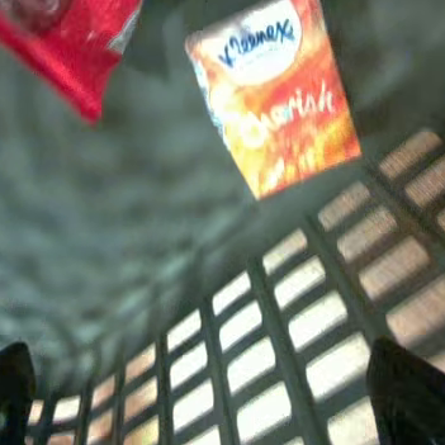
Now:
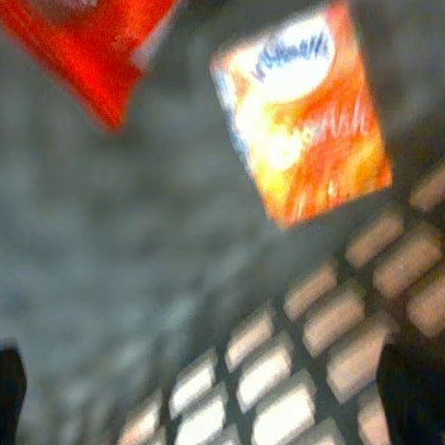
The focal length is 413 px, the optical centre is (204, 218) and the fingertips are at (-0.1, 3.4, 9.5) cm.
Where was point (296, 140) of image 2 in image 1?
[266, 119]
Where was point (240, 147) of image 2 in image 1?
[217, 123]
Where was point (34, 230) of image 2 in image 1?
[35, 203]
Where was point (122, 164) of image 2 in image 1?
[107, 142]
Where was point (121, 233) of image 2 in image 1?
[113, 204]
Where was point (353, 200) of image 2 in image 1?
[323, 171]
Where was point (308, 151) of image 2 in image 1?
[277, 129]
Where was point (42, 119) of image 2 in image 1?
[29, 105]
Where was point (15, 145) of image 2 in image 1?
[8, 127]
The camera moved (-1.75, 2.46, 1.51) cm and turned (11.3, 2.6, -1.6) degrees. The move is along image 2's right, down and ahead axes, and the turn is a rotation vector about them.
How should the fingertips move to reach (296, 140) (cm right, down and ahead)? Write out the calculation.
Same point in image 1: (266, 119)
Lens distortion: small
Without the rotation = (266, 119) rotated by (-11.3, -2.6, 1.6) degrees = (247, 204)
Parallax in y = 204 - 140 = 64 px
Pixels from centre = 204 - 218 = -14 px
Depth = (focal length × move down - pixels from centre × move ahead) / parallax = (413 × 2.46 - (-14) × 1.51) / 64 = (1015.98 - (-21.14)) / 64 = 1037.12 / 64 = 16.2 cm
Right of the camera = (x - centre x) × depth / focal length = (296 - 204) × 16.2 / 413 = 3.6 cm
Down from the camera = (y - centre y) × depth / focal length = (140 - 218) × 16.2 / 413 = -3.1 cm
From the fingertips = (right, down, depth) - fingertips = (3.6, -3.1, 16.2) - (-0.1, 3.4, 9.5) = (3.7, -6.5, 6.7) cm
Between the fingers? no
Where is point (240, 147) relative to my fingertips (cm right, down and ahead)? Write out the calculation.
Same point in image 1: (217, 123)
Lens distortion: small
Without the rotation = (217, 123) rotated by (-11.3, -2.6, 1.6) degrees = (200, 206)
Parallax in y = 206 - 147 = 59 px
Pixels from centre = 206 - 218 = -12 px
Depth = (focal length × move down - pixels from centre × move ahead) / parallax = (413 × 2.46 - (-12) × 1.51) / 59 = (1015.98 - (-18.12)) / 59 = 1034.1 / 59 = 17.5 cm
Right of the camera = (x - centre x) × depth / focal length = (240 - 204) × 17.5 / 413 = 1.5 cm
Down from the camera = (y - centre y) × depth / focal length = (147 - 218) × 17.5 / 413 = -3.0 cm
From the fingertips = (right, down, depth) - fingertips = (1.5, -3.0, 17.5) - (-0.1, 3.4, 9.5) = (1.6, -6.4, 8.0) cm
Between the fingers? no
